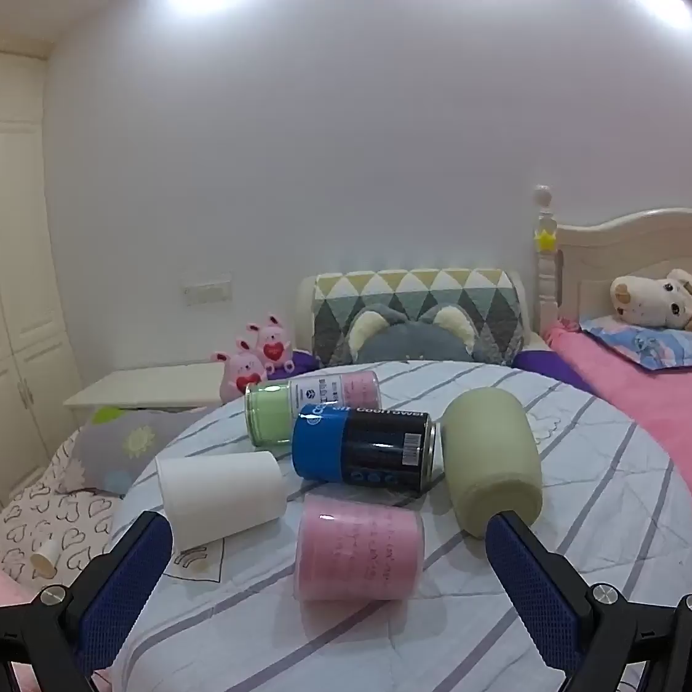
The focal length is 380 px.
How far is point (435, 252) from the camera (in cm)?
119.3
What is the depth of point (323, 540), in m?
0.187
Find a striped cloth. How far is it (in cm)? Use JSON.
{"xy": [240, 689], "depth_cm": 15.4}
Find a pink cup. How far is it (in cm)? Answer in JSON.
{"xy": [357, 550], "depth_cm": 18.3}
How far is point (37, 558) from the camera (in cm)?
72.8
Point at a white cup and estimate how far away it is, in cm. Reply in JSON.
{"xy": [216, 497], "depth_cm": 24.1}
